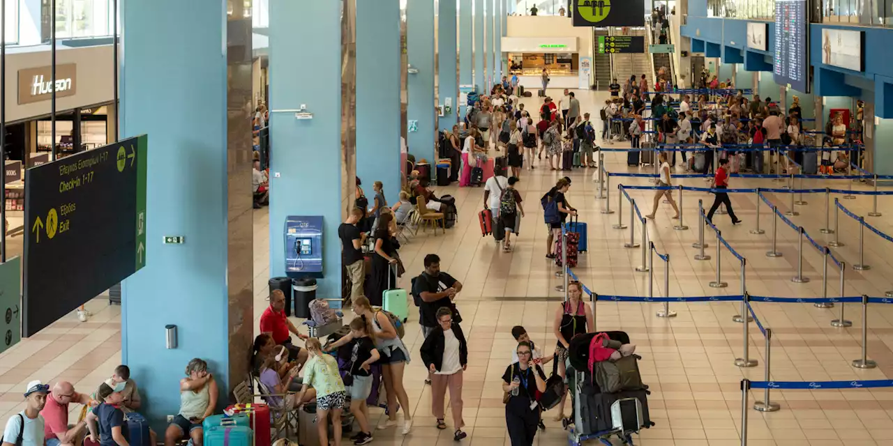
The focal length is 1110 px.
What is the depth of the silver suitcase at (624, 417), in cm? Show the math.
Edges: (628, 397), (628, 431)
Actual size ≈ 29.4 cm
Size in the image = 431 - 397 = 34 px
Distance from the camera = focal length * actual size / size in the image = 1110 * 29.4 / 34 = 959.8 cm
